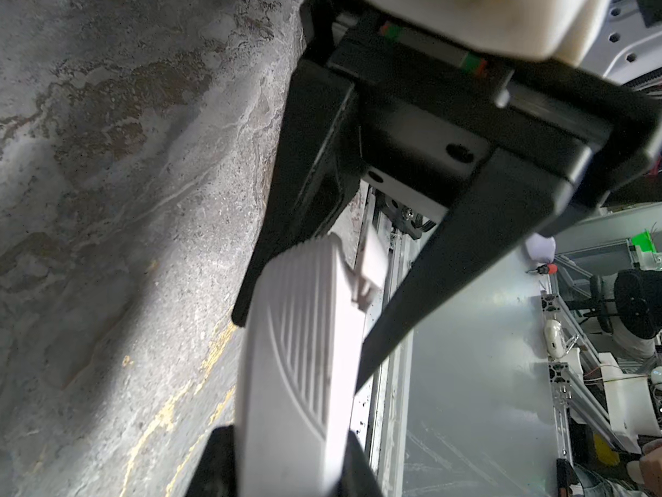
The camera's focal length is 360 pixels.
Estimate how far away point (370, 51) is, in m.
0.104
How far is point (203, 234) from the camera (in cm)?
21.1
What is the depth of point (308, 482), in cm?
7.0
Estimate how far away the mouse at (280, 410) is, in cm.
7.5
